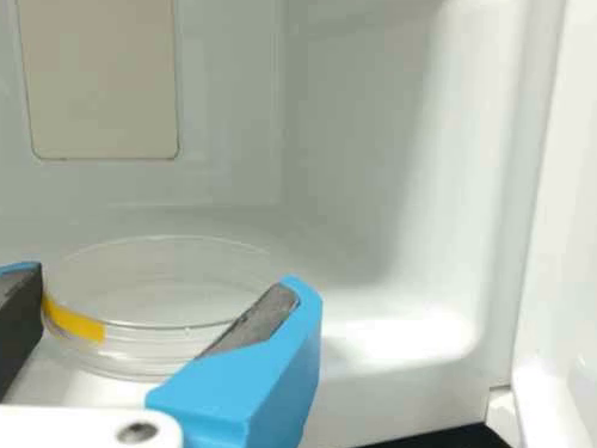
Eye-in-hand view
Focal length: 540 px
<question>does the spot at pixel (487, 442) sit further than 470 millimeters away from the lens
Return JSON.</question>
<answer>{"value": false}</answer>
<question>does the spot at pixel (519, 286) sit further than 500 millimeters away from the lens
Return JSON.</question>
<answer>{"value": false}</answer>
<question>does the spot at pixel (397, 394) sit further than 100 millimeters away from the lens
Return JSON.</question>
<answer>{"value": true}</answer>
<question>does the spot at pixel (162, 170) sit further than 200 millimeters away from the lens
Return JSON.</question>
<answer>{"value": true}</answer>
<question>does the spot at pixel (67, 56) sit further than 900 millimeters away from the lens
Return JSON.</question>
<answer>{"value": false}</answer>
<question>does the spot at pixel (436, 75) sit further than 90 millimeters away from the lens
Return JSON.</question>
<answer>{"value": true}</answer>
